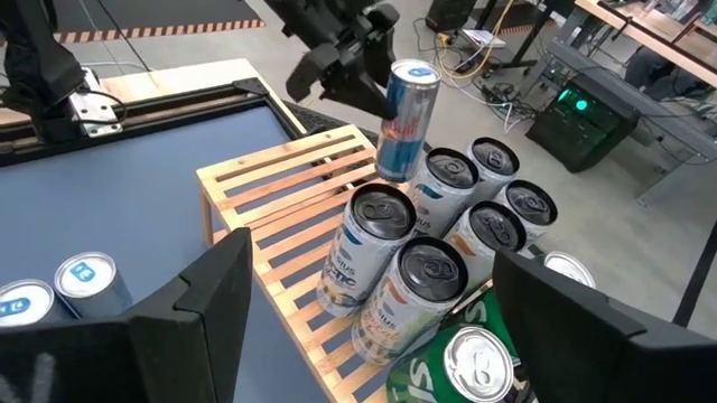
Looking through the camera, the spot at pixel (x=124, y=274) is about 0.5 m away.
When the spot at pixel (x=318, y=115) and the spot at pixel (x=483, y=127) are compared by distance to the camera, the closer is the spot at pixel (x=318, y=115).
distance from the spot at pixel (x=521, y=118) to the spot at pixel (x=318, y=115) is roughly 2.0 m
From where the picture was taken, the spot at pixel (x=663, y=299) is about 1.9 m away.
From the viewpoint of this photo, the spot at pixel (x=639, y=104) is 2.3 m away.
The Euclidean distance from the spot at pixel (x=483, y=127) to the spot at pixel (x=639, y=104) measures 0.9 m.
Measured from the camera, the spot at pixel (x=521, y=118) is 2.7 m away.
